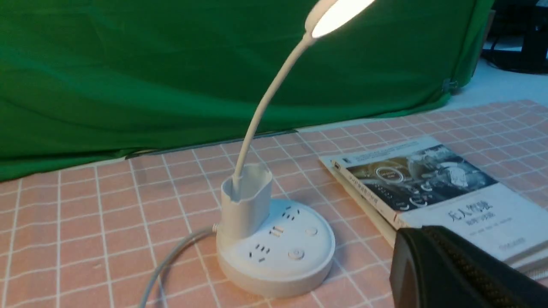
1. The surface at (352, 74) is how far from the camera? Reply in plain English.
The surface at (352, 74) sits about 673 millimetres away.
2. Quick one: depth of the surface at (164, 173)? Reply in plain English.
I'd say 546 millimetres.
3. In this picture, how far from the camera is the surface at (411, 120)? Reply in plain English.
746 millimetres from the camera.
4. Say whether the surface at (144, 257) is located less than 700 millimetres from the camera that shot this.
yes
